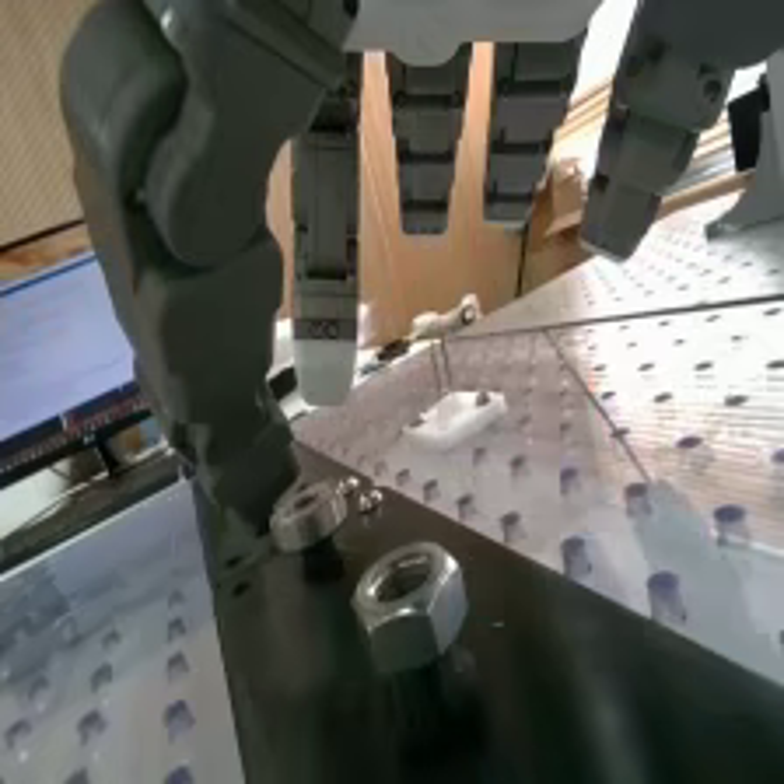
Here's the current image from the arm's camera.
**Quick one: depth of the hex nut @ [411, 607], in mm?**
That's 79 mm.

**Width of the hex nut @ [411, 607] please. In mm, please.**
Something like 18 mm.

